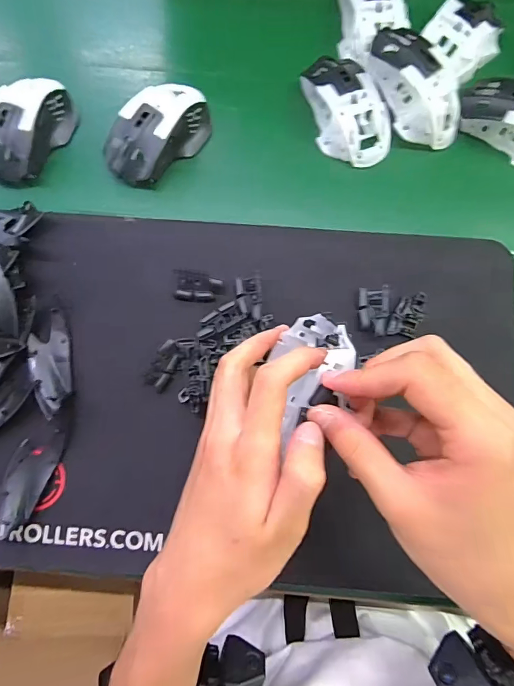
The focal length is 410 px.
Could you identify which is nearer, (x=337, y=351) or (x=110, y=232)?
(x=337, y=351)

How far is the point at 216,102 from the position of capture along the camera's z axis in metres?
0.429

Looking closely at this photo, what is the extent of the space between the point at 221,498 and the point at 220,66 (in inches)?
27.08

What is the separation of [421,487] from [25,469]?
0.311 metres

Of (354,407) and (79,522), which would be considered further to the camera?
(79,522)

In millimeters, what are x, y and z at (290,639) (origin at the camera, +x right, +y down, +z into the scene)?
(30, 271, 371)

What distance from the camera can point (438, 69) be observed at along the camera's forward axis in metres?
0.357

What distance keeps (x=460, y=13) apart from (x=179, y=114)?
0.288 meters

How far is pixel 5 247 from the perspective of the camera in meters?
0.351

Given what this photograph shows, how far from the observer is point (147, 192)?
0.395 metres

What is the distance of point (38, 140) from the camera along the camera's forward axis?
1.231ft

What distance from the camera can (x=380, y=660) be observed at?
32.1cm

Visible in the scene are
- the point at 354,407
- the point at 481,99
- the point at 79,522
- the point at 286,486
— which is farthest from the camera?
the point at 481,99

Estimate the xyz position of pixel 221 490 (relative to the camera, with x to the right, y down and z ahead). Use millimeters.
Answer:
(-19, 79, 217)

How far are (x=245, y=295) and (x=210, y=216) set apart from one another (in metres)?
0.109

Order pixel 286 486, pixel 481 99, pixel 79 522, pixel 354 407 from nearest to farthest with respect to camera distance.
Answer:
pixel 286 486
pixel 354 407
pixel 79 522
pixel 481 99

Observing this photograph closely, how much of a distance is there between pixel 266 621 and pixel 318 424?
291 mm

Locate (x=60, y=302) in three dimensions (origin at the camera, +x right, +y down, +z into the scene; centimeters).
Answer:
(-17.3, -3.5, 35.6)

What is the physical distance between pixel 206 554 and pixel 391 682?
21.0 centimetres

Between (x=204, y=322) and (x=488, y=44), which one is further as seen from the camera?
(x=488, y=44)

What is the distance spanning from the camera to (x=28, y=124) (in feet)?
1.206

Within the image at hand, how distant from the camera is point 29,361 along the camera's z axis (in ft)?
1.129

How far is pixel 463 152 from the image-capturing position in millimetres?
399
